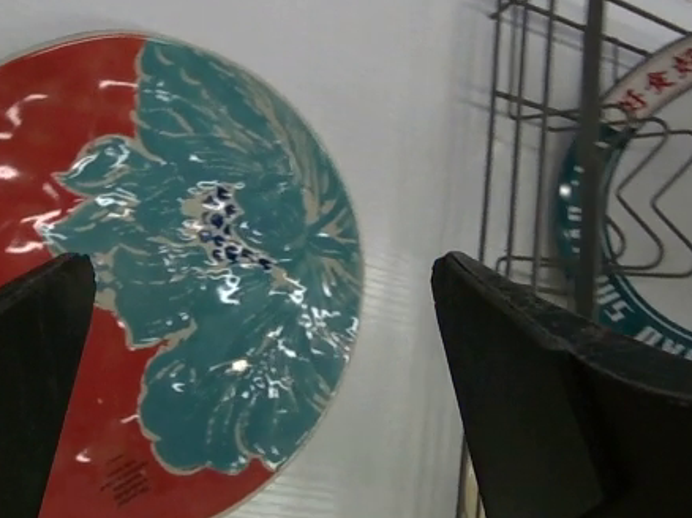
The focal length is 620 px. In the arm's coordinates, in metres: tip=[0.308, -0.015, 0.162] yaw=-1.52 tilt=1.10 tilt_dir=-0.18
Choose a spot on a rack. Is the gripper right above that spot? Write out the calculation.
Rack: at (547, 41)
Spot straight below the gripper: (145, 275)
Error right in the image ≈ 0.230 m
Error up in the image ≈ 0.138 m
Image right, in the arm's axes = (cos(yaw), sin(yaw)) = (cos(-1.52), sin(-1.52)) = (0.051, -0.999)
Image up, in the arm's axes = (-sin(yaw), cos(yaw)) = (0.999, 0.051)
Move = error right × image right + error up × image up = 0.230 × (0.051, -0.999) + 0.138 × (0.999, 0.051) = (0.150, -0.223) m
Goal = tip + move = (0.308, -0.015) + (0.150, -0.223) = (0.458, -0.238) m
Distance to move = √(0.150² + (-0.223)²) = 0.269 m
Lined up (within 0.02 m)? 0.269 ≥ 0.02, so no
